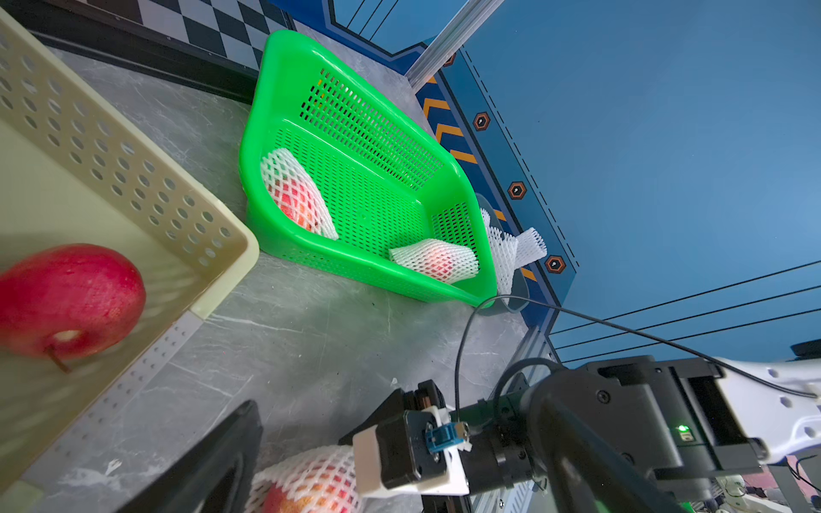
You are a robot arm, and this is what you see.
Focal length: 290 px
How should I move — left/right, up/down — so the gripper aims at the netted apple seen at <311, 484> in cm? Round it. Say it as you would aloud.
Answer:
six centimetres left, thirteen centimetres down
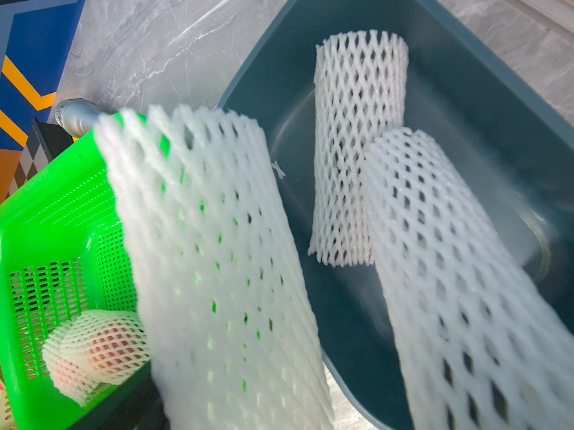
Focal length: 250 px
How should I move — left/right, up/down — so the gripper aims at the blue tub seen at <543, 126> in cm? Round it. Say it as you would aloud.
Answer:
ten centimetres right, seven centimetres up
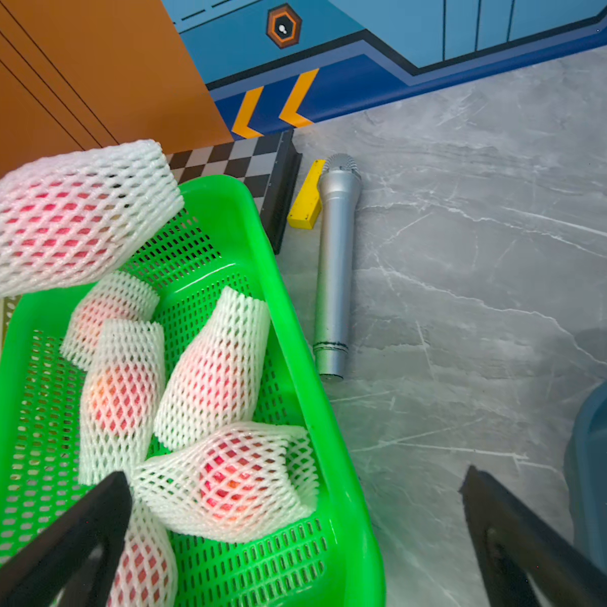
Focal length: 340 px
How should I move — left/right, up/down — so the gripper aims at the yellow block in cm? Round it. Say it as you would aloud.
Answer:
one centimetre right, one centimetre up
